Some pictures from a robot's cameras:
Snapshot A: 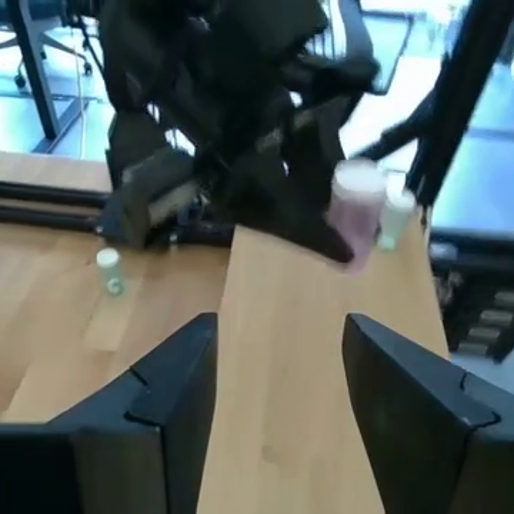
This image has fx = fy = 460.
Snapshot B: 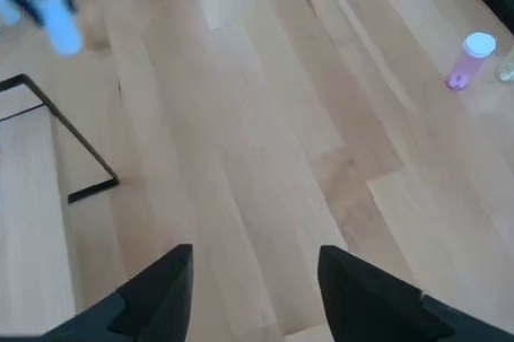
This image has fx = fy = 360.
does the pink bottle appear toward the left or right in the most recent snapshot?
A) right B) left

A

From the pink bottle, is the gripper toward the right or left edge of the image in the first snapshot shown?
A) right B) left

B

